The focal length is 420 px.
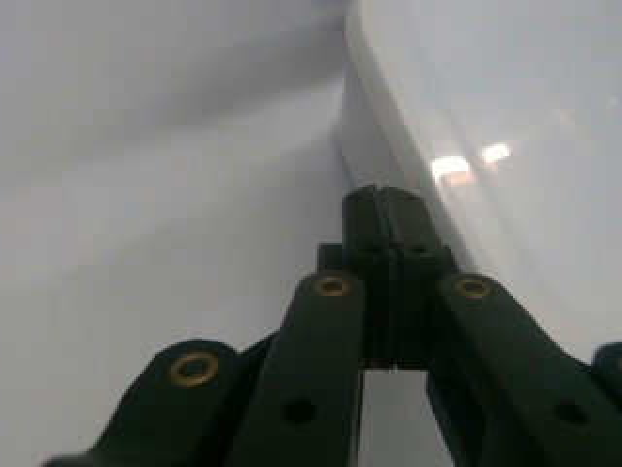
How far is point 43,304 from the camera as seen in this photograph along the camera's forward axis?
145 mm

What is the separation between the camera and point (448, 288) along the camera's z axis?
2.96 inches

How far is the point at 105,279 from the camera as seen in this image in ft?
0.49

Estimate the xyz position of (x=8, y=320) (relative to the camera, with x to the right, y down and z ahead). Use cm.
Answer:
(-9.5, 2.7, 14.2)

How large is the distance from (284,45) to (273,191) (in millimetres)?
66

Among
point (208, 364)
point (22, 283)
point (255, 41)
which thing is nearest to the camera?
point (208, 364)

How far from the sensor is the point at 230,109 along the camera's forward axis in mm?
172

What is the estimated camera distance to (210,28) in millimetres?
180

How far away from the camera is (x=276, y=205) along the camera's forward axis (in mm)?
165

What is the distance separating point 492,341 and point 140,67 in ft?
0.54

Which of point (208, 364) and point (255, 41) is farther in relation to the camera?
point (255, 41)

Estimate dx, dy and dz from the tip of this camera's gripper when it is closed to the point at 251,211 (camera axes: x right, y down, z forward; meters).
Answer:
(-0.037, -0.004, 0.057)

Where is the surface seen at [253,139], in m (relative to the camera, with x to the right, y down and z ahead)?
(-0.022, -0.038, 0.171)

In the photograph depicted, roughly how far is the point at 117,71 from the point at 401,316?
14.8 cm

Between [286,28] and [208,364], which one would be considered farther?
[286,28]

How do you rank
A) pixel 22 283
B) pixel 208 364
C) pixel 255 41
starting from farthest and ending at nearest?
1. pixel 255 41
2. pixel 22 283
3. pixel 208 364

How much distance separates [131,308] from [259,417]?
11.0 cm

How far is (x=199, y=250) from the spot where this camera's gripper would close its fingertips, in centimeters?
7.5

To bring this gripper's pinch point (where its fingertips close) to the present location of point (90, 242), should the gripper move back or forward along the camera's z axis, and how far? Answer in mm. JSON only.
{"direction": "forward", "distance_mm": 46}

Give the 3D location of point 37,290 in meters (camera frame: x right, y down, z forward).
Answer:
(-0.089, 0.019, 0.146)

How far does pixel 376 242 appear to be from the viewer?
0.09 m

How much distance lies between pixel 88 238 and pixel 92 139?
3.7 cm

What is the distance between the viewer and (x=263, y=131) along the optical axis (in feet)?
0.56

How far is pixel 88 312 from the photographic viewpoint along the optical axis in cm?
14.6

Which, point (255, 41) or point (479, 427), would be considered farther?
point (255, 41)

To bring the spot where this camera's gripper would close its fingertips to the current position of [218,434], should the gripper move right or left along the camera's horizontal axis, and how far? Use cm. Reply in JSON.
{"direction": "left", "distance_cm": 2.7}

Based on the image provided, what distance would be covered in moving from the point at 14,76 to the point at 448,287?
0.17 metres
